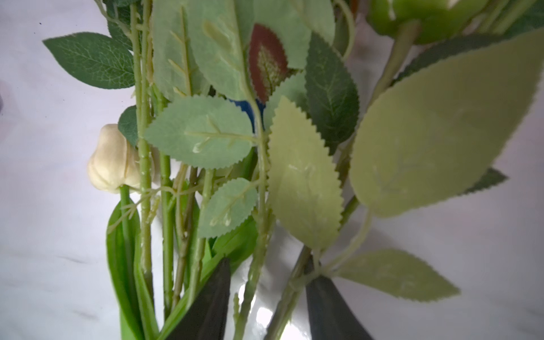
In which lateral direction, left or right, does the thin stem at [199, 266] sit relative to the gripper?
Measured against the claw, the thin stem at [199, 266] lies left.
